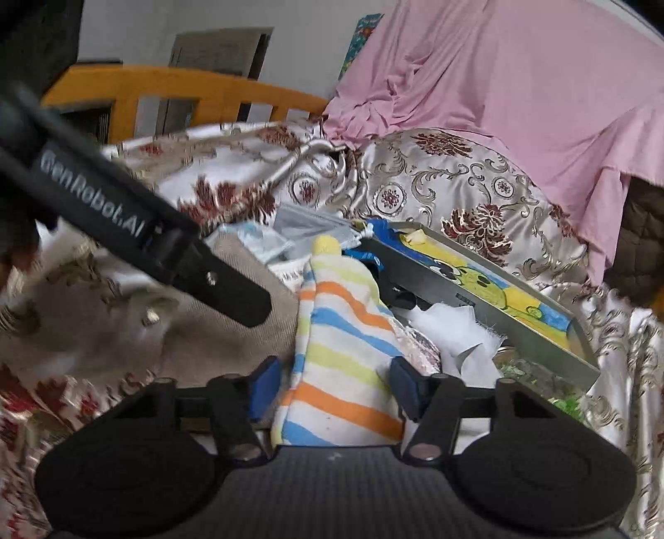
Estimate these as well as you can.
In this image, is the beige sock located at column 233, row 344 over 10 centimetres away from the camera?
yes
How far does the surface at column 445, row 253 lie from the point of view of this shot, in centimeters? Round it.
54 centimetres
How far is the surface at column 117, row 84 from me, looking through this camera, in centimeters? Round it.
31 centimetres
How far does the surface at column 408, row 238 lie from the point of view of this shot, in centimeters? Round it.
53 centimetres
am i right that the surface at column 388, row 30 is further from camera than the surface at column 192, row 214
yes
What distance separates the surface at column 333, row 124 from the camera, in centimeters? Round it.
80 centimetres
